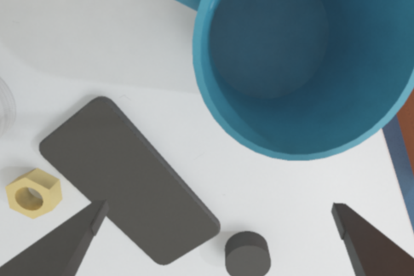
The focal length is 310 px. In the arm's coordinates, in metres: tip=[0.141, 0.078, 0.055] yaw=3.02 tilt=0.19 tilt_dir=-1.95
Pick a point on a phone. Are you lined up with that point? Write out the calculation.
Phone: at (129, 181)
Where the gripper would land: (219, 131)
Gap right in the picture ≈ -0.071 m
Gap up in the picture ≈ -0.038 m
Picture right, in the arm's axes = (cos(yaw), sin(yaw)) = (cos(3.02), sin(3.02)) = (-0.993, 0.121)
Picture up, in the arm's axes = (-sin(yaw), cos(yaw)) = (-0.121, -0.993)
Move = gap right × picture right + gap up × picture up = -0.071 × (-0.993, 0.121) + (-0.038) × (-0.121, -0.993) = (0.075, 0.029) m
Goal = tip + move = (0.141, 0.078) + (0.075, 0.029) = (0.216, 0.107) m
Distance to move = √(0.075² + 0.029²) = 0.080 m
Lined up (within 0.02 m)? 0.080 ≥ 0.02, so no
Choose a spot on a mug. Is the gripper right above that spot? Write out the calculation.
Mug: at (307, 69)
Where the gripper would land: (219, 131)
Gap right in the picture ≈ 0.061 m
Gap up in the picture ≈ 0.046 m
Picture right, in the arm's axes = (cos(yaw), sin(yaw)) = (cos(3.02), sin(3.02)) = (-0.993, 0.121)
Picture up, in the arm's axes = (-sin(yaw), cos(yaw)) = (-0.121, -0.993)
Move = gap right × picture right + gap up × picture up = 0.061 × (-0.993, 0.121) + 0.046 × (-0.121, -0.993) = (-0.066, -0.038) m
Goal = tip + move = (0.141, 0.078) + (-0.066, -0.038) = (0.075, 0.040) m
Distance to move = √((-0.066)² + (-0.038)²) = 0.076 m
Lined up (within 0.02 m)? 0.076 ≥ 0.02, so no
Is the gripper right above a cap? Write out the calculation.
Cap: at (247, 256)
Where the gripper would land: (219, 131)
Gap right in the picture ≈ 0.021 m
Gap up in the picture ≈ -0.103 m
Picture right, in the arm's axes = (cos(yaw), sin(yaw)) = (cos(3.02), sin(3.02)) = (-0.993, 0.121)
Picture up, in the arm's axes = (-sin(yaw), cos(yaw)) = (-0.121, -0.993)
Move = gap right × picture right + gap up × picture up = 0.021 × (-0.993, 0.121) + (-0.103) × (-0.121, -0.993) = (-0.008, 0.105) m
Goal = tip + move = (0.141, 0.078) + (-0.008, 0.105) = (0.133, 0.183) m
Distance to move = √((-0.008)² + 0.105²) = 0.105 m
Lined up (within 0.02 m)? 0.105 ≥ 0.02, so no
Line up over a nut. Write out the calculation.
Nut: at (28, 200)
Where the gripper would land: (219, 131)
Gap right in the picture ≈ -0.153 m
Gap up in the picture ≈ -0.053 m
Picture right, in the arm's axes = (cos(yaw), sin(yaw)) = (cos(3.02), sin(3.02)) = (-0.993, 0.121)
Picture up, in the arm's axes = (-sin(yaw), cos(yaw)) = (-0.121, -0.993)
Move = gap right × picture right + gap up × picture up = -0.153 × (-0.993, 0.121) + (-0.053) × (-0.121, -0.993) = (0.158, 0.034) m
Goal = tip + move = (0.141, 0.078) + (0.158, 0.034) = (0.299, 0.112) m
Distance to move = √(0.158² + 0.034²) = 0.162 m
Already lined up (within 0.02 m)? 0.162 ≥ 0.02, so no
